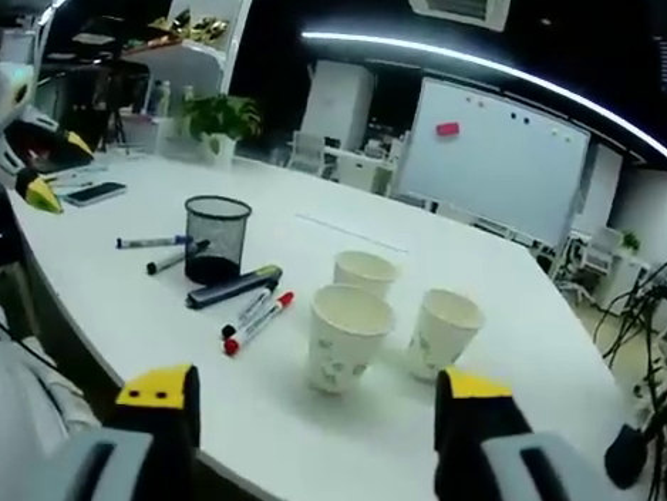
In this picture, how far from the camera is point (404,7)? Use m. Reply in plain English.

Estimated at 2.49 meters.

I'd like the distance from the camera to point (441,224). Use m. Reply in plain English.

Roughly 1.04 meters.

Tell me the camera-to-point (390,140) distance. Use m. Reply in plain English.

Depth: 5.85 meters.

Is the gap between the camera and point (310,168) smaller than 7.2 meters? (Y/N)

Y

